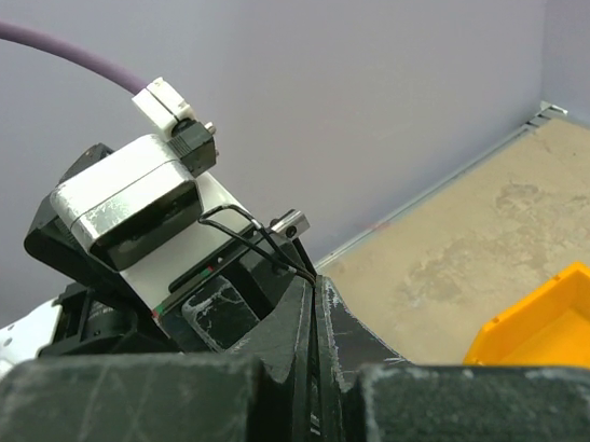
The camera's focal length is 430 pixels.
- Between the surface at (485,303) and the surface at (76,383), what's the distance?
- Best guess: 60.2 cm.
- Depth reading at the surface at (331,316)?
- I'd estimate 10.1 cm.
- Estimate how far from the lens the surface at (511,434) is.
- I'd estimate 2.9 cm.
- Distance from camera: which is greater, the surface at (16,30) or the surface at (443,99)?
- My answer is the surface at (443,99).
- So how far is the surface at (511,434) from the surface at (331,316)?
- Looks like 7.3 cm.
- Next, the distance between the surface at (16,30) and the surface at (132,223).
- I'd say 9.2 cm.
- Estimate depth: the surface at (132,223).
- About 14.3 cm from the camera.
